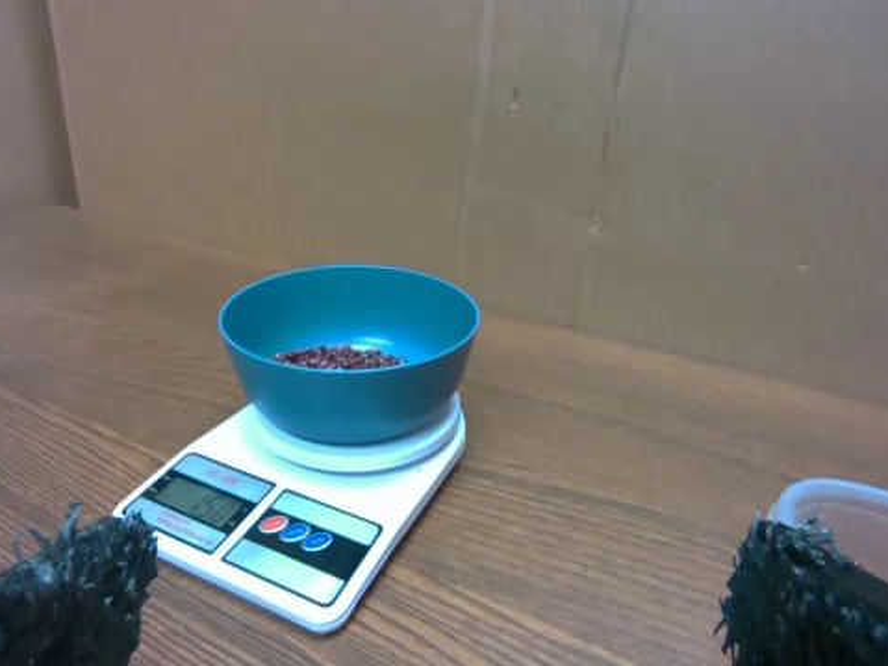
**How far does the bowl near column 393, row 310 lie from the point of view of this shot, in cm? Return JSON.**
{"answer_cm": 47.1}

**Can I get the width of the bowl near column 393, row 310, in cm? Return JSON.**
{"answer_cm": 13.7}

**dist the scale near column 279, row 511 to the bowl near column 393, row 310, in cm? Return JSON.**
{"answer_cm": 18.4}

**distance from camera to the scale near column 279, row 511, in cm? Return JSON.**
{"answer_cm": 33.9}

